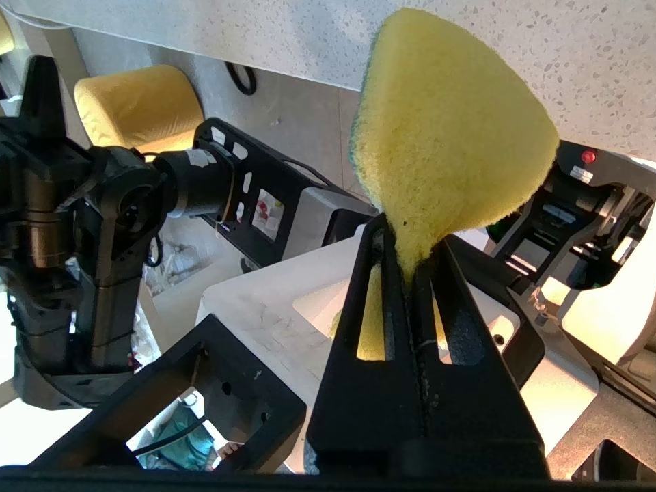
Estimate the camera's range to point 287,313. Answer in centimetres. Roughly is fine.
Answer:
about 32 cm
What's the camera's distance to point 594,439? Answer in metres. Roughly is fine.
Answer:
about 0.37 m
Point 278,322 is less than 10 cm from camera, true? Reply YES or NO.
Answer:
NO
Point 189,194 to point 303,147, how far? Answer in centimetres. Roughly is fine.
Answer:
about 133 cm
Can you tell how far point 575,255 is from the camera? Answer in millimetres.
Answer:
about 1051 mm
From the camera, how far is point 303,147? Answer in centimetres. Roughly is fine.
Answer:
about 185 cm
